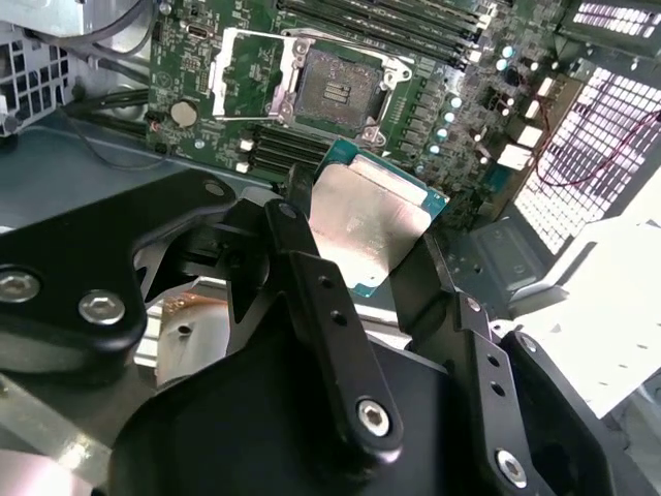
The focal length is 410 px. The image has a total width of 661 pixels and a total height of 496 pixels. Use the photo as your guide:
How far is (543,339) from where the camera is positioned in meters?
0.27

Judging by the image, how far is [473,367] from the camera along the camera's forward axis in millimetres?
88

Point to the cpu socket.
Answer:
(336,92)

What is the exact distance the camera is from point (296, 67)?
0.31 metres

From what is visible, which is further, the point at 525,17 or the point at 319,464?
the point at 525,17

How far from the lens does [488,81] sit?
318mm

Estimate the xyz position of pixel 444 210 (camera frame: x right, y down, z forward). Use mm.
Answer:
(108, -33, 383)

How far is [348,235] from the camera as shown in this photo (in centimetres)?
14.5

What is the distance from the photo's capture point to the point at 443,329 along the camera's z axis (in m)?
0.11

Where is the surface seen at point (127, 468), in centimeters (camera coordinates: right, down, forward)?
(-2.5, 2.8, 5.1)

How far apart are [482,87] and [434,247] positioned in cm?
23.3

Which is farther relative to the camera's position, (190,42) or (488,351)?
(190,42)

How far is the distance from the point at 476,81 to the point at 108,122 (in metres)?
0.31

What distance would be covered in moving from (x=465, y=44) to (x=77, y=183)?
294 mm

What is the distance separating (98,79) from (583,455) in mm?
390

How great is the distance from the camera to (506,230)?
0.32m

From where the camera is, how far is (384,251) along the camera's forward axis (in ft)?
0.49

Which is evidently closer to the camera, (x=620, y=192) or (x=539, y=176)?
(x=620, y=192)
